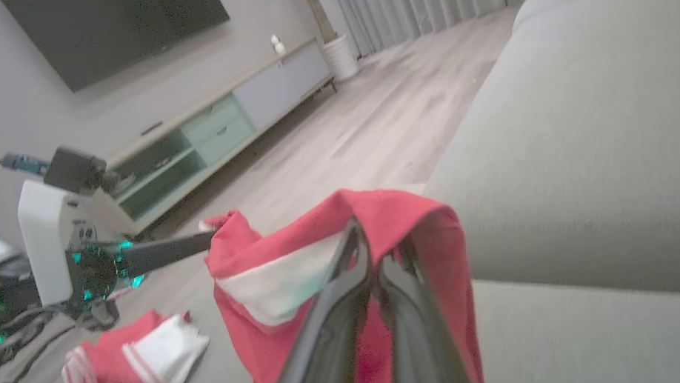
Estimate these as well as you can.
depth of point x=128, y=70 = 2.37m
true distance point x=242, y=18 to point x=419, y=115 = 1.90m
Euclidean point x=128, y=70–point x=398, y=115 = 1.70m
